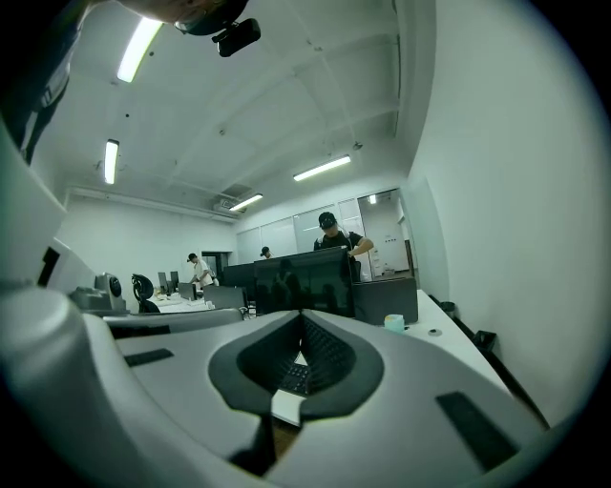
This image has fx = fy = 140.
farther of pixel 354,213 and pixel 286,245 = pixel 286,245
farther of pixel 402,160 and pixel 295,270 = pixel 402,160
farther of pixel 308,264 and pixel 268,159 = pixel 268,159
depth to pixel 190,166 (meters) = 2.5
